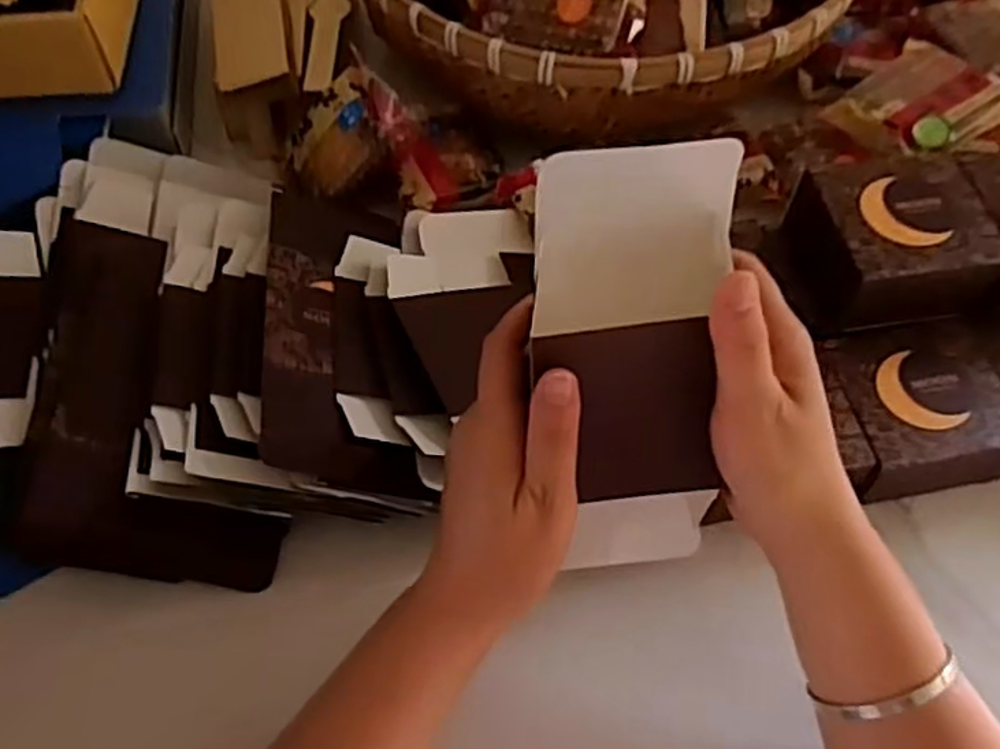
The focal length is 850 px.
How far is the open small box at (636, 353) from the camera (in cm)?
37.8
